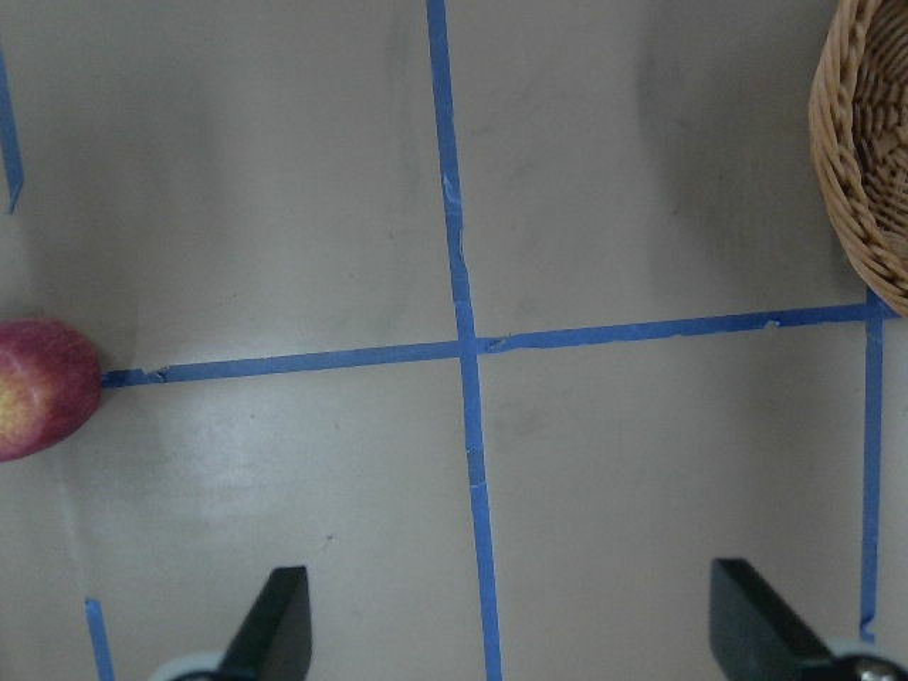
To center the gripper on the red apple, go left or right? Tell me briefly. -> Should be left.
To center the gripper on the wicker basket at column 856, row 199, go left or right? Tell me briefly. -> Should be right.
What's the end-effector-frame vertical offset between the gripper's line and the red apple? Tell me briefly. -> Approximately 0.025 meters up.
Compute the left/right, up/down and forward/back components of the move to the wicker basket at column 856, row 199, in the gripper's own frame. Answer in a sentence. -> Move the gripper 0.172 meters right, 0.106 meters up and 0.157 meters forward.
